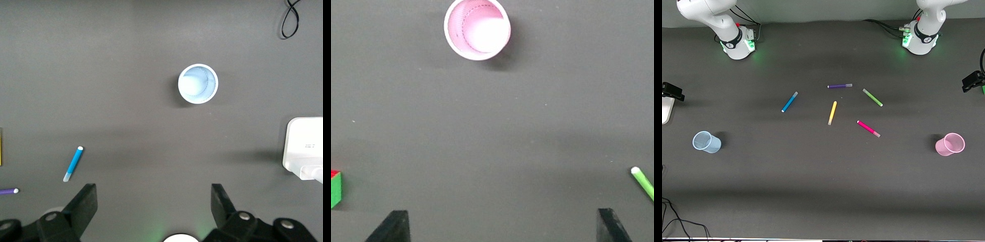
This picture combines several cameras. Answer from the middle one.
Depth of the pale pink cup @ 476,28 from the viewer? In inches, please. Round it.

21

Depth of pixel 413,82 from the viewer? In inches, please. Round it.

22

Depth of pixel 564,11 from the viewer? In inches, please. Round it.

20

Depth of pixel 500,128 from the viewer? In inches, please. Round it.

22

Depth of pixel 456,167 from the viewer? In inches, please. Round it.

24

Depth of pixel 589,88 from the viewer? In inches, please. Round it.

21

